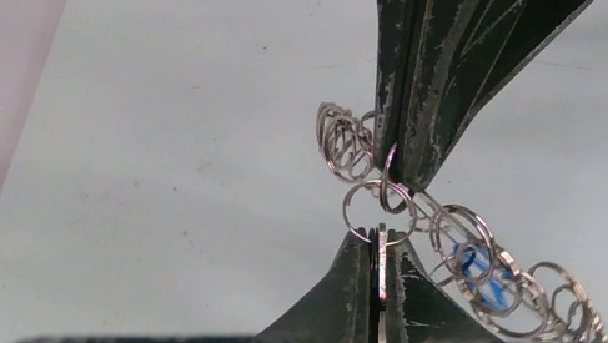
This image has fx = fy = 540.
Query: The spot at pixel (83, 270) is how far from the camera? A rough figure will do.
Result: 58 cm.
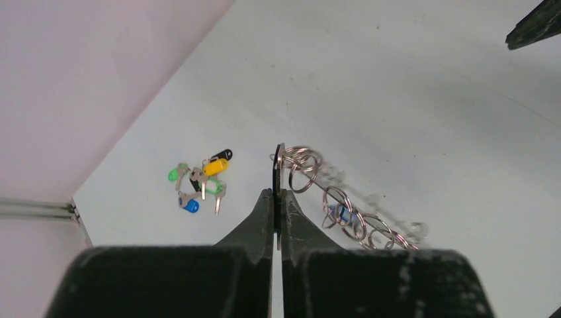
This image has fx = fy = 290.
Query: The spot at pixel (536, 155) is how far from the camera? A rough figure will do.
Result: 34 cm.
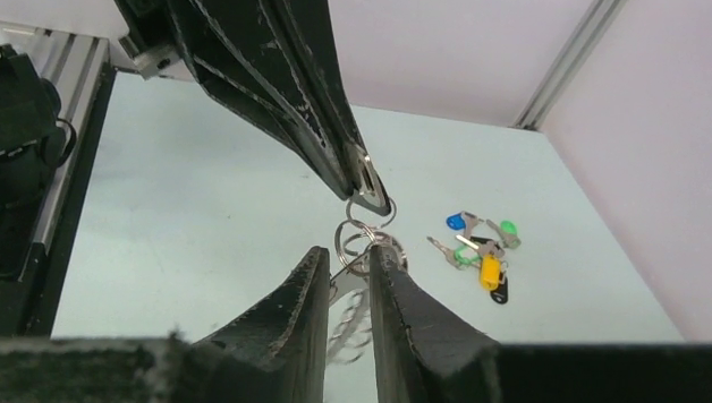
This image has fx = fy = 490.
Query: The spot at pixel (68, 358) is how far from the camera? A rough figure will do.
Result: 3 cm.
